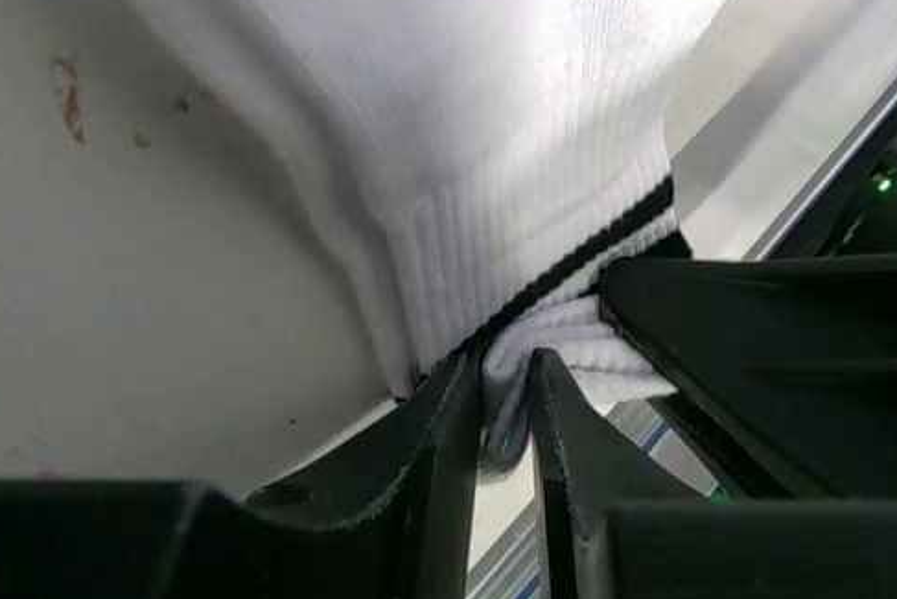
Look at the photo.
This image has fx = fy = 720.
Prompt: What is the distance that the fingertips are from the white sock at pixel column 454, row 19? Roughly is fine.
Response: 7 cm

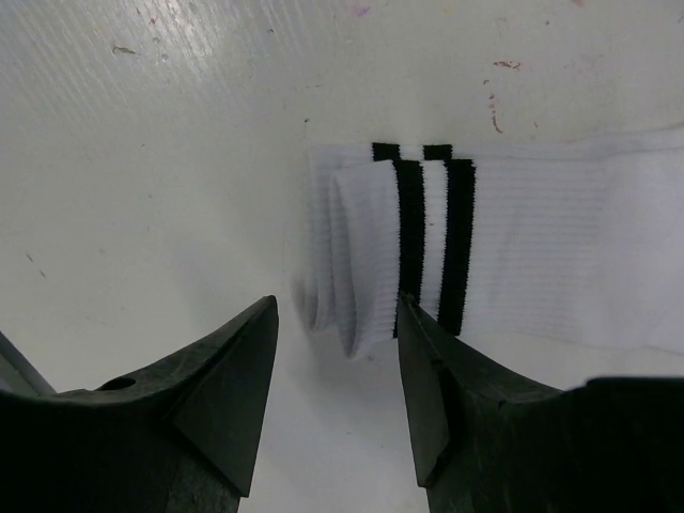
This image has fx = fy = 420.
Prompt: What is the distance that the fingertips are from the white sock at pixel column 561, row 243? Roughly is fine.
Response: 9 cm

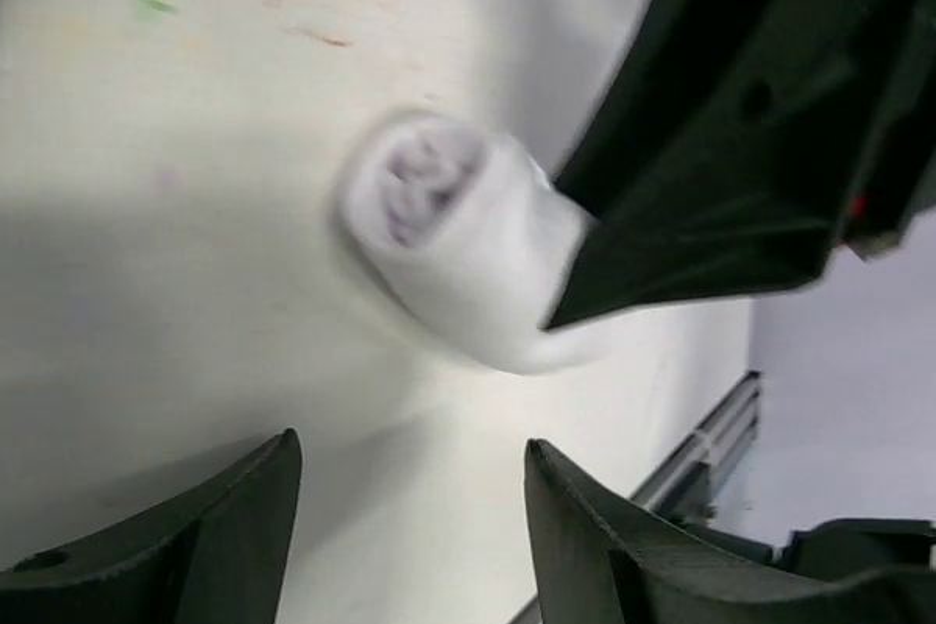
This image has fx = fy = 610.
Prompt: What is the distance that the fingertips are from the white sock at pixel column 465, row 231? Roughly is fine.
Response: 5 cm

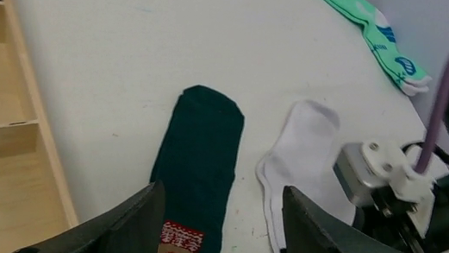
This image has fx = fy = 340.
Prompt: What is the distance that the fingertips are from the white sock at pixel column 297, row 160? Roughly is fine.
Response: 31 cm

